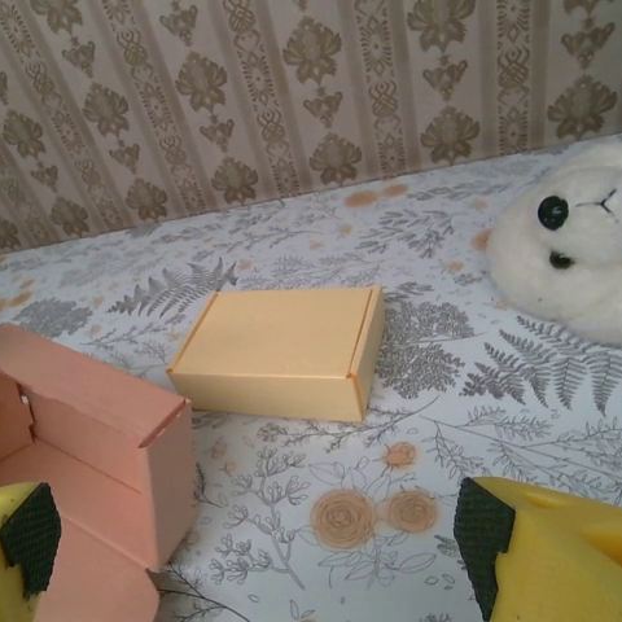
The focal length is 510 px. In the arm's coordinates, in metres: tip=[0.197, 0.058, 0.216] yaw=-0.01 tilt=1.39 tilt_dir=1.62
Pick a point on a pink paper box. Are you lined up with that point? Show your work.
Pink paper box: pixel (93, 442)
Spot straight below the gripper: below the picture
Offset right in the picture ≈ -0.151 m
Offset up in the picture ≈ 0.160 m
Picture right, in the arm's axes = (cos(yaw), sin(yaw)) = (cos(-0.01), sin(-0.01)) = (1.000, -0.010)
Picture up, in the arm's axes = (-sin(yaw), cos(yaw)) = (0.010, 1.000)
Move = offset right · picture right + offset up · picture up = -0.151 · (1.000, -0.010) + 0.160 · (0.010, 1.000) = (-0.149, 0.162) m
Target = tip + move = (0.197, 0.058) + (-0.149, 0.162) = (0.048, 0.220) m
Distance to move = √((-0.149)² + 0.162²) = 0.220 m
Lined up (within 0.02 m)? 0.220 ≥ 0.02, so no
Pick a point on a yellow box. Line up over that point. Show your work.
Yellow box: pixel (280, 347)
Spot straight below the gripper: below the picture
Offset right in the picture ≈ -0.028 m
Offset up in the picture ≈ 0.236 m
Picture right, in the arm's axes = (cos(yaw), sin(yaw)) = (cos(-0.01), sin(-0.01)) = (1.000, -0.010)
Picture up, in the arm's axes = (-sin(yaw), cos(yaw)) = (0.010, 1.000)
Move = offset right · picture right + offset up · picture up = -0.028 · (1.000, -0.010) + 0.236 · (0.010, 1.000) = (-0.026, 0.236) m
Target = tip + move = (0.197, 0.058) + (-0.026, 0.236) = (0.171, 0.294) m
Distance to move = √((-0.026)² + 0.236²) = 0.237 m
Lined up before the move (within 0.02 m)? 0.237 ≥ 0.02, so no
